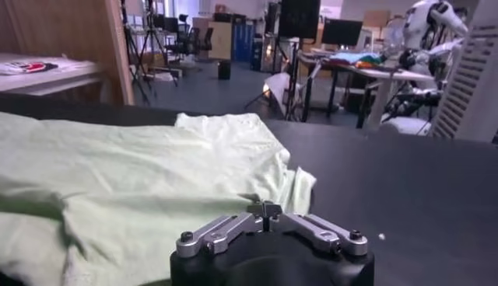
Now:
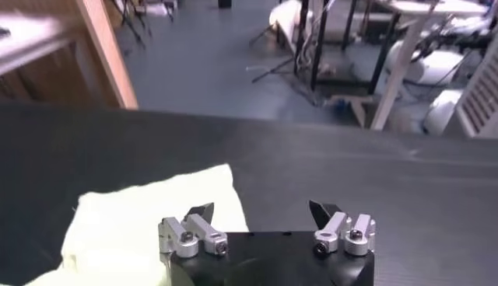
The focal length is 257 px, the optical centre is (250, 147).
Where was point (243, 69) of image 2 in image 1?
hidden
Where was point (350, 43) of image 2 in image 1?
[334, 111]
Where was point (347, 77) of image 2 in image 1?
hidden
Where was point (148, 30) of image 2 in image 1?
[154, 92]
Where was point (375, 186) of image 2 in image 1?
[337, 148]
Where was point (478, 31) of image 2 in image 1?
[429, 92]
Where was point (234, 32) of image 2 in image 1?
[231, 97]
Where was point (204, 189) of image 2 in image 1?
[216, 141]
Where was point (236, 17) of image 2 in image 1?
[233, 86]
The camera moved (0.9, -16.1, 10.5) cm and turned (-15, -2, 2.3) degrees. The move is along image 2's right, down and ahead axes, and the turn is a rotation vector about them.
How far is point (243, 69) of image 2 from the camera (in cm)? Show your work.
Match in image 1: hidden, so can't triangulate
Depth by eye ~ 243.8 cm
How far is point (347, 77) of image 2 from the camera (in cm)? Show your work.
Match in image 1: hidden, so can't triangulate
Depth by eye ~ 232.7 cm
